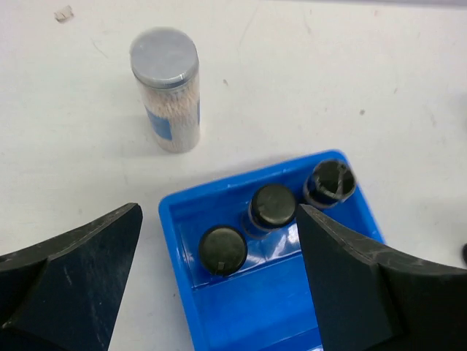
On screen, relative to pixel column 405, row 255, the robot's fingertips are higher.
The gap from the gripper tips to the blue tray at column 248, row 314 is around 21.8 centimetres.
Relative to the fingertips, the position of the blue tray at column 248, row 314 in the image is lower.
